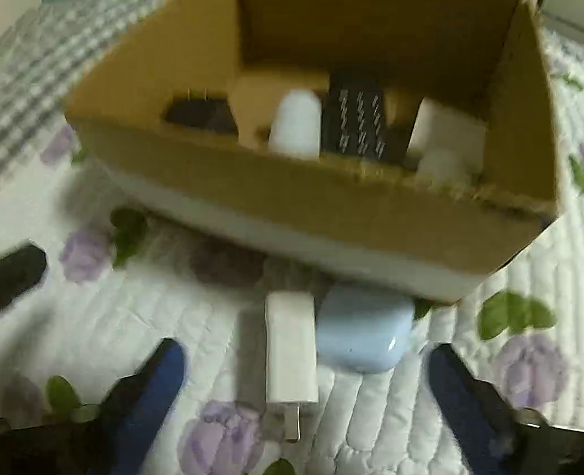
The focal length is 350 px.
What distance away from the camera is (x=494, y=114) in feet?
0.619

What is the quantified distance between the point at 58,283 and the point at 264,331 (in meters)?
0.140

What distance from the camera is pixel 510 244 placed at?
0.101m

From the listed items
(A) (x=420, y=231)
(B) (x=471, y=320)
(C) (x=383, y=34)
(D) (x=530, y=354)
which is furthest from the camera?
(C) (x=383, y=34)

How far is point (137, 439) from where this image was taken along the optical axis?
0.072 metres

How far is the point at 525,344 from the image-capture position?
14.3cm

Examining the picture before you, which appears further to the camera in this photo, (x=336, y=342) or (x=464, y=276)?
(x=336, y=342)

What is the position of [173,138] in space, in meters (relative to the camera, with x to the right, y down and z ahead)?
(-0.043, -0.036, 0.115)

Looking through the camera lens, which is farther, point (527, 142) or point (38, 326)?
point (38, 326)

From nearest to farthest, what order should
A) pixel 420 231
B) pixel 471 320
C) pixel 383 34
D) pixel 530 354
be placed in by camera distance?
1. pixel 420 231
2. pixel 530 354
3. pixel 471 320
4. pixel 383 34

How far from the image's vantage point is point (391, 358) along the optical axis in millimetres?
161

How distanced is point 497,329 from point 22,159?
0.369 m

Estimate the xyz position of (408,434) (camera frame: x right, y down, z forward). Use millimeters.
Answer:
(55, 93, 138)

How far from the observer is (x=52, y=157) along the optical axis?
0.234 meters

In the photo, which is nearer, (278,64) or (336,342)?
(336,342)

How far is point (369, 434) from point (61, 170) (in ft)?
0.923

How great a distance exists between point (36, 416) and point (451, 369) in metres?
0.206

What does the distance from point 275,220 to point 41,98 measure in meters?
0.268

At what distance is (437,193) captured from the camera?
0.093 metres

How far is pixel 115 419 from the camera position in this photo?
0.221ft

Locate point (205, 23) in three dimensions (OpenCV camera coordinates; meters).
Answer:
(-0.065, -0.157, 0.215)

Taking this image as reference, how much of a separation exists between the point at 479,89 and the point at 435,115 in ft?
0.230

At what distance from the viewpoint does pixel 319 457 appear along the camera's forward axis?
0.455ft
